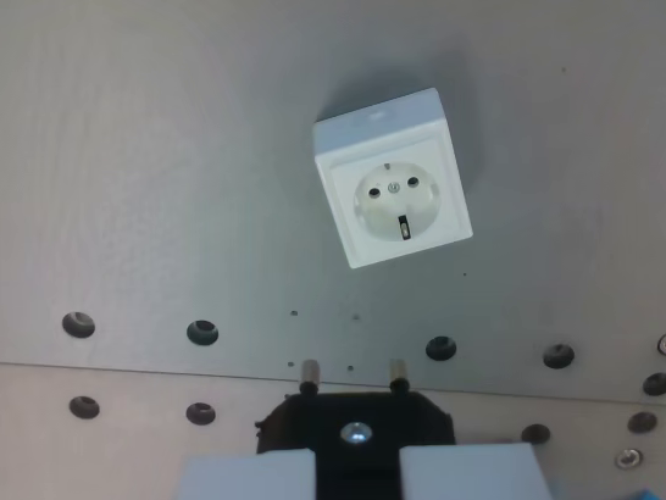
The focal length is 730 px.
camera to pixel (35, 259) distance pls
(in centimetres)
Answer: 40.6
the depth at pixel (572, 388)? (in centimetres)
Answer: 44.9
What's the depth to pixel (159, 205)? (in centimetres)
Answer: 39.0
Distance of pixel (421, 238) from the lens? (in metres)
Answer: 0.345
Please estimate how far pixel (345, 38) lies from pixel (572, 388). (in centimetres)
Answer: 25.1
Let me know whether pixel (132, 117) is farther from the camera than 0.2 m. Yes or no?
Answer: yes
